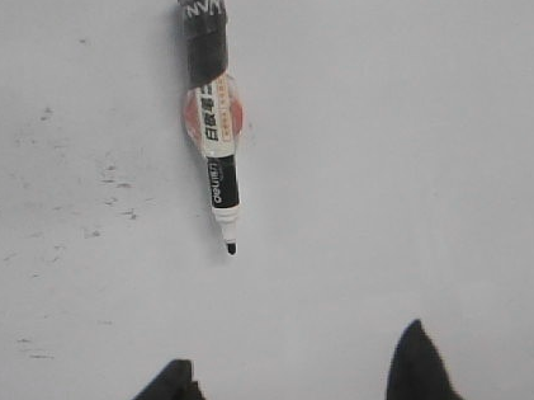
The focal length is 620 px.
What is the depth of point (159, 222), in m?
0.348
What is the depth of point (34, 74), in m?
0.304
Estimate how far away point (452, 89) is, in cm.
33.9
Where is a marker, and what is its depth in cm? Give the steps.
Position in the image: (212, 112)
Endpoints: (184, 120), (241, 117)
Apparent span = √((241 - 184)² + (120 - 117)²) = 57 px
True span ≈ 2.9 cm
Distance = focal length · true span / apparent span = 620 · 2.9 / 57 = 31.5 cm
